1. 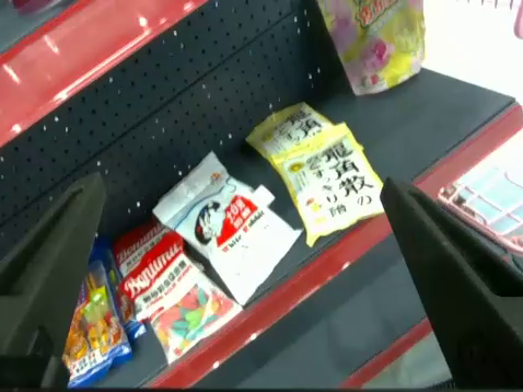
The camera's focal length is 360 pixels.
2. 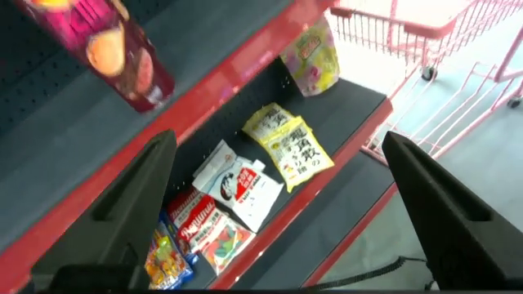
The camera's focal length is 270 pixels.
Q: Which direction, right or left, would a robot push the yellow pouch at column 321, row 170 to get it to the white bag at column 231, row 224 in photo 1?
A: Left
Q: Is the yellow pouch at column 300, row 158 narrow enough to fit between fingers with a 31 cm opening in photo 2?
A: Yes
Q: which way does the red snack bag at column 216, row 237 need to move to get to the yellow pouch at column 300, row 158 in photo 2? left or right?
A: Right
